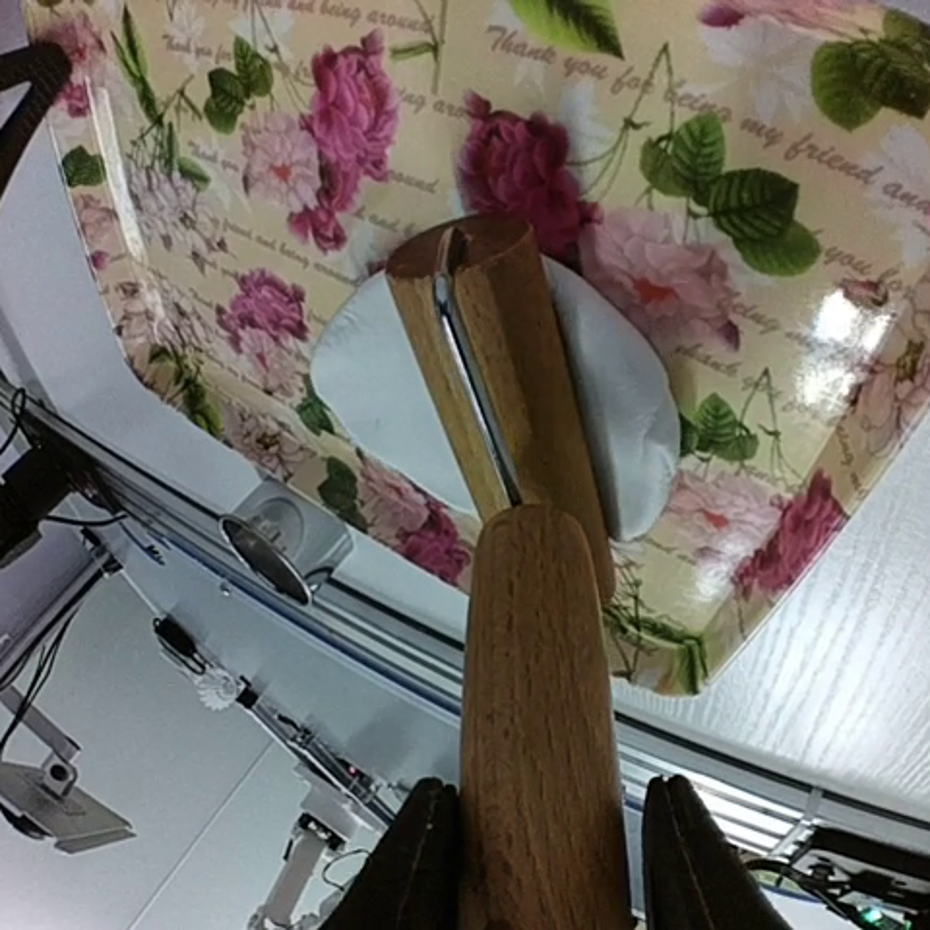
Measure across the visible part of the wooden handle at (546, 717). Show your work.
True size ≈ 2.3 cm
Endpoints: (464, 717), (611, 717)
Apparent size = 611 − 464 = 147 px
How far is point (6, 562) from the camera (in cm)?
46.6
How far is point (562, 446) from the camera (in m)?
0.132
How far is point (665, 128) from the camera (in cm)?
10.8
